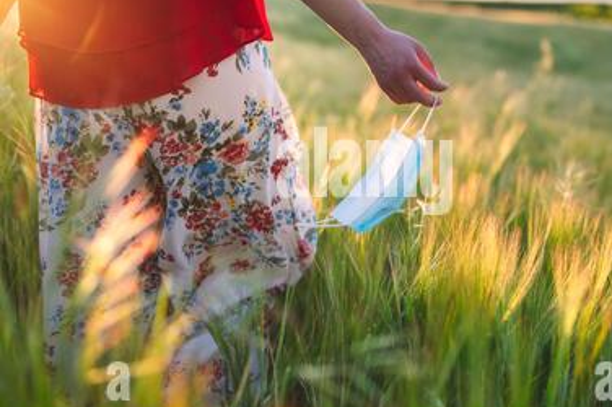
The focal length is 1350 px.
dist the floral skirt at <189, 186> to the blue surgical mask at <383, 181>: 0.9 feet
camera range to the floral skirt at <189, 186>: 6.3 feet
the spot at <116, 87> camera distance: 6.1 feet
